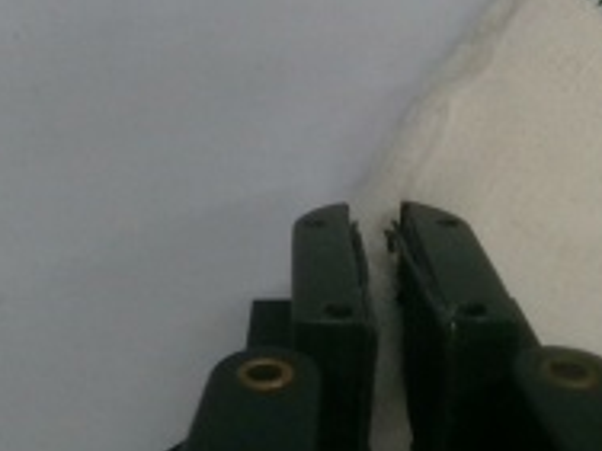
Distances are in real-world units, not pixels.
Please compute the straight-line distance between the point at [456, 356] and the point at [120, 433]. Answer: 59 millimeters.
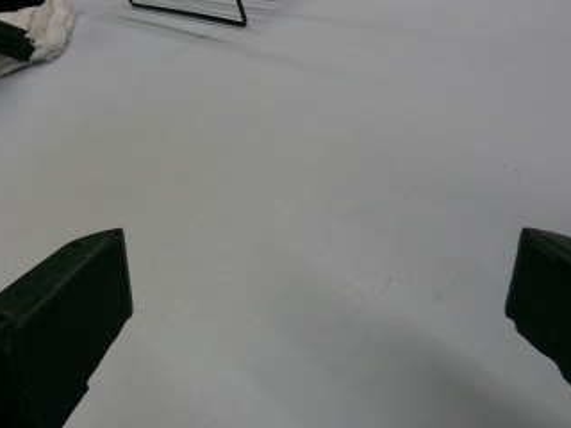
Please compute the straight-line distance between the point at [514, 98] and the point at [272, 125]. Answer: 134 millimeters.
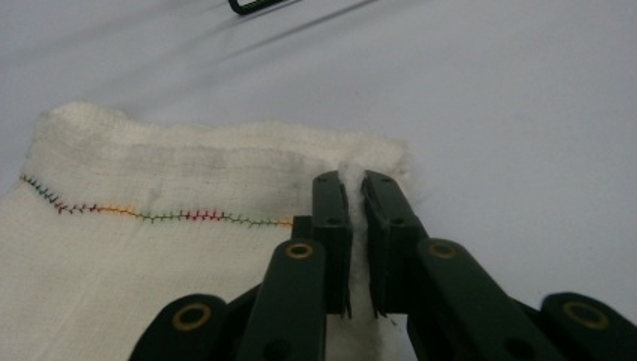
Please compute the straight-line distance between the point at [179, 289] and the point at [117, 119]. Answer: 74 millimeters.
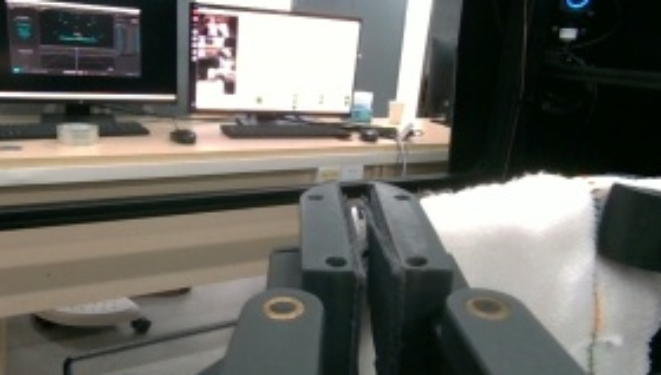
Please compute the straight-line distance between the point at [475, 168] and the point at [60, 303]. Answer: 1218 millimeters.
